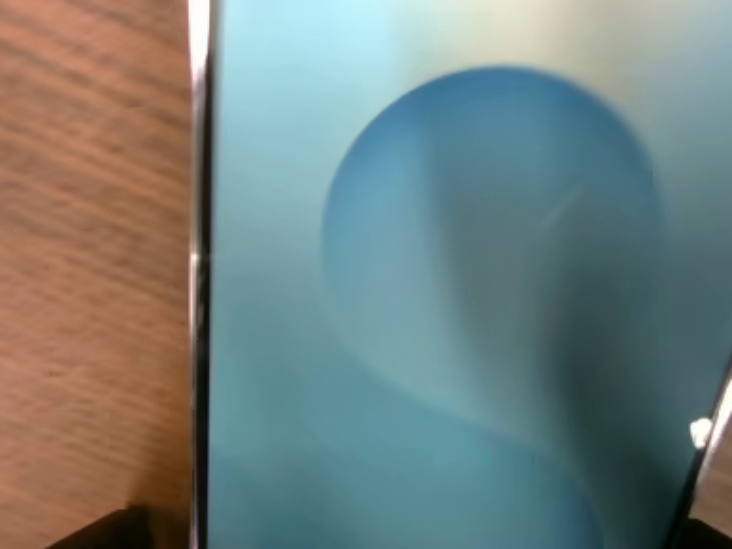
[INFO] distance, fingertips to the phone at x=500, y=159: 0.059 metres
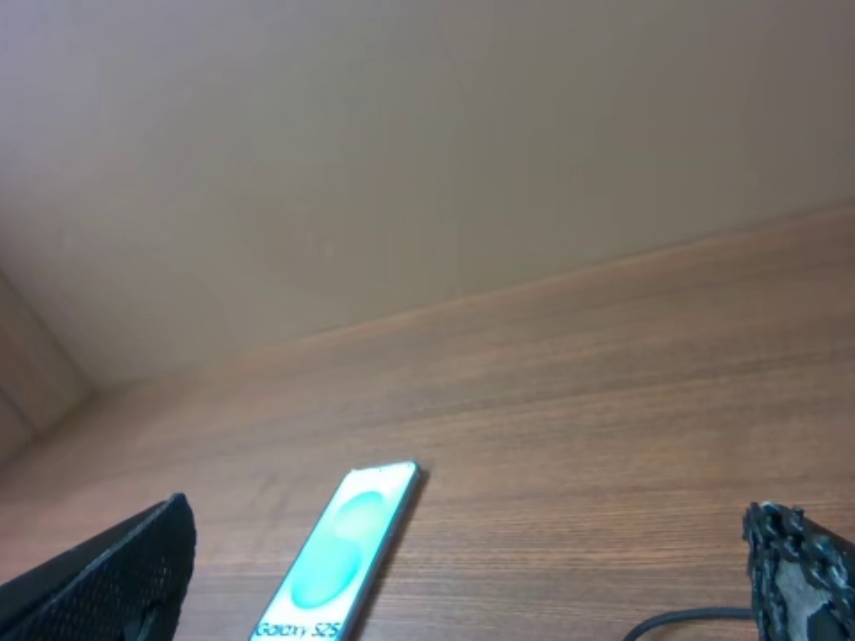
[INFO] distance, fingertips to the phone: 0.298 metres
